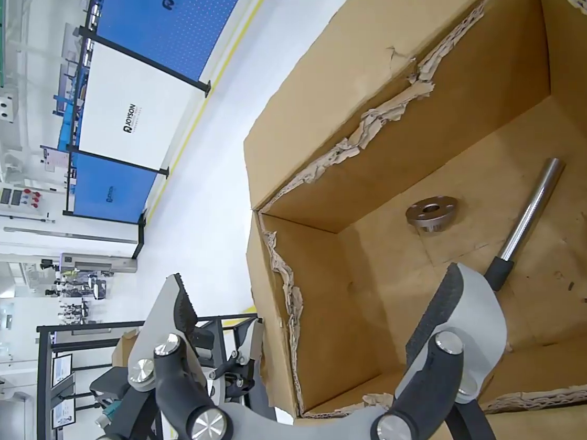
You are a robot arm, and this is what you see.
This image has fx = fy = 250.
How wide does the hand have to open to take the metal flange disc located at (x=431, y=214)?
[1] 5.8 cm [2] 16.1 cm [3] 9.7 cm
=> [1]
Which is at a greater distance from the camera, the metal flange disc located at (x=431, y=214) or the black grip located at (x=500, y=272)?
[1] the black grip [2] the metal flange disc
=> [2]
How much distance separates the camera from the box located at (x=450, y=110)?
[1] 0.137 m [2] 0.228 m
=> [2]
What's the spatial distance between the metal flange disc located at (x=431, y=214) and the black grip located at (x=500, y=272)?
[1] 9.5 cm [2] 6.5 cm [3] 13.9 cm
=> [1]
